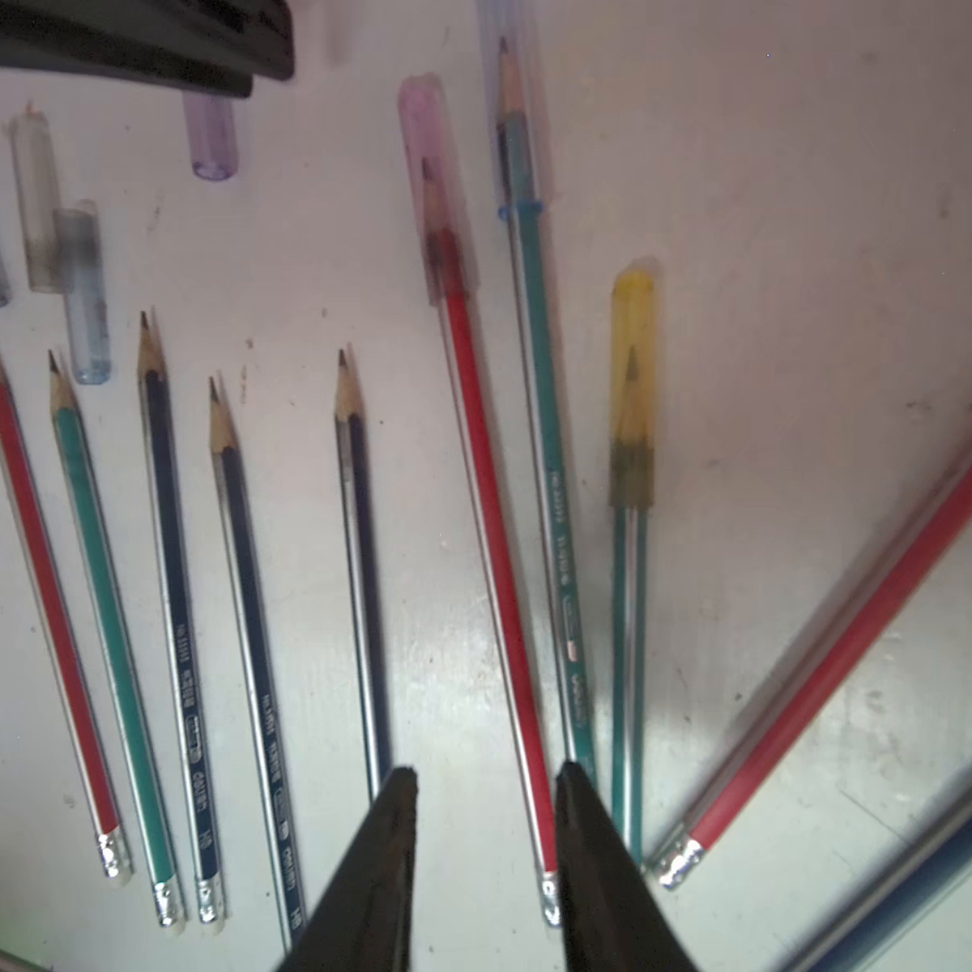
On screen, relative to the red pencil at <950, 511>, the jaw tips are lower.
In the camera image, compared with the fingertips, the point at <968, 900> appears lower.
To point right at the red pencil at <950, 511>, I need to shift 0.090 m right and 0.036 m up.
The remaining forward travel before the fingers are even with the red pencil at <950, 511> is 0.031 m.
